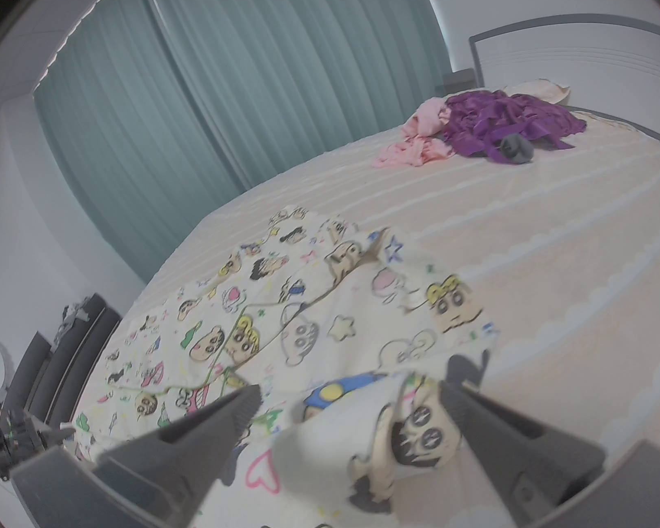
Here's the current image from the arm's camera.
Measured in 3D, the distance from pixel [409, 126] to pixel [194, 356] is 63.1 cm.
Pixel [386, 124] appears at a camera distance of 136.7 cm.
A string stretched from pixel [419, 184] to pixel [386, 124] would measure 139.6 cm.
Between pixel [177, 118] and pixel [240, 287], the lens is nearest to pixel [240, 287].
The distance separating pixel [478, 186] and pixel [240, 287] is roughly 36.2 cm.
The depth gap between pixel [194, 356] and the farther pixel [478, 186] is 3.9 cm.
